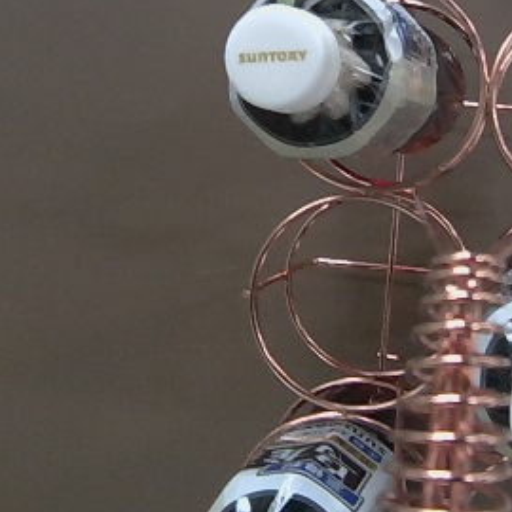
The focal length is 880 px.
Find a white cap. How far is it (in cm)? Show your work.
Pixel: (279, 54)
Endpoints: (229, 40), (338, 77)
Apparent size = √((338 − 229)² + (77 − 40)²) = 115 px
Real size ≈ 3.9 cm
Depth = focal length × real size ÷ apparent size = 880 × 3.9 ÷ 115 = 29.8 cm
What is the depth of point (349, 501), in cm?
32.6
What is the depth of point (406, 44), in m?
0.318
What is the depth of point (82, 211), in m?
0.499
